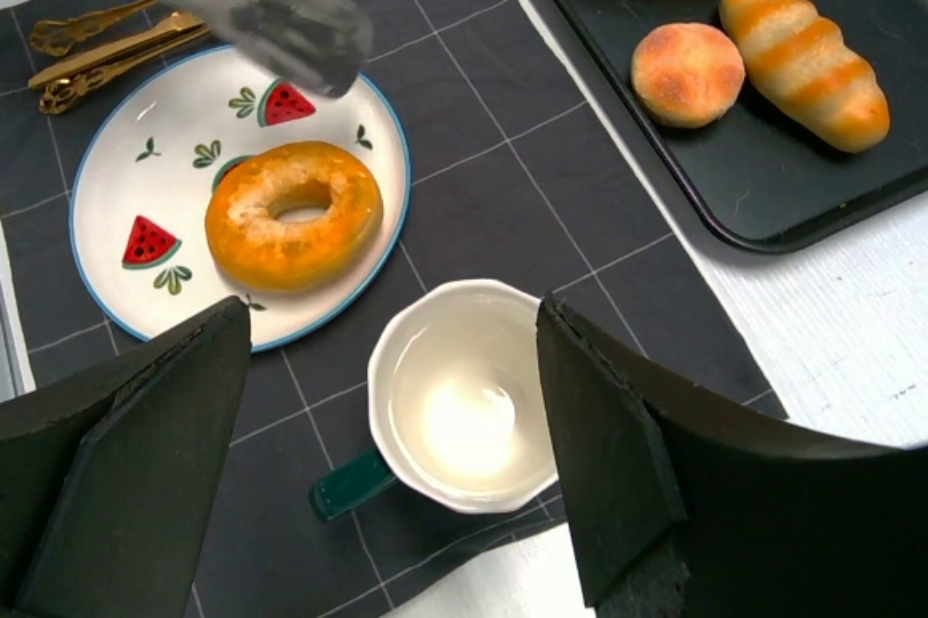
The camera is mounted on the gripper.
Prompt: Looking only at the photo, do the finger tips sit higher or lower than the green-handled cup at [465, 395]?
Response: In the photo, the finger tips appear higher than the green-handled cup at [465, 395].

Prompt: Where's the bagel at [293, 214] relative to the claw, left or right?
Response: For alignment with the bagel at [293, 214], the direction of travel is left.

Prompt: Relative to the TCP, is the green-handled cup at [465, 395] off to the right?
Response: Yes.

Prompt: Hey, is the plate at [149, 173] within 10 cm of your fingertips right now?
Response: No.

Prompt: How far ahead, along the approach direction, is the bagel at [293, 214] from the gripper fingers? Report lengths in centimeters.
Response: Along the tool axis, the bagel at [293, 214] sits beyond the tool tip by 15.4 cm.

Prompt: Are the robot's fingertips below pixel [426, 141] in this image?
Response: Yes.

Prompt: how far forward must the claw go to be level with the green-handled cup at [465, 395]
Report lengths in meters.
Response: The green-handled cup at [465, 395] lies ahead of the gripper tips, along the gripper axis, by 0.063 m.

